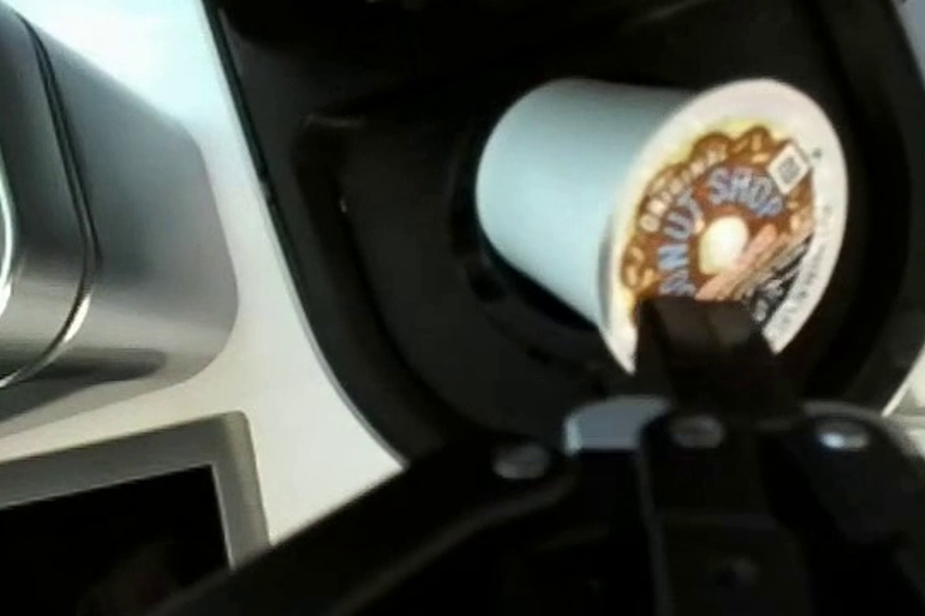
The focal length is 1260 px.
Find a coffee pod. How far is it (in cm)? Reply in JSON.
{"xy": [658, 189], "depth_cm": 18.2}
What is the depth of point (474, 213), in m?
0.232
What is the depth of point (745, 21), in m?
0.234
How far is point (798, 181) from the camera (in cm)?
19.6
